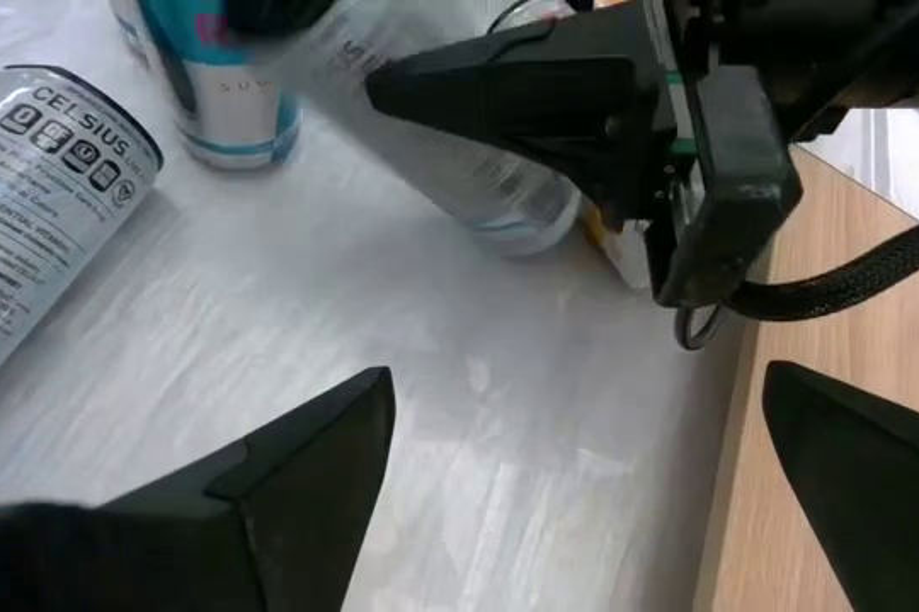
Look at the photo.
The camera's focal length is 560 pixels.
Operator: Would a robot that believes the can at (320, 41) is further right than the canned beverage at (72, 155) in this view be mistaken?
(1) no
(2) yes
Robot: (1) no
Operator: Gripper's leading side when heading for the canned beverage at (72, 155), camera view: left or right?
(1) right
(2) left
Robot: (2) left
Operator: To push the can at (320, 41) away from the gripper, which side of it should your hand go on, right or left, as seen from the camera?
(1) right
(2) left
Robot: (1) right
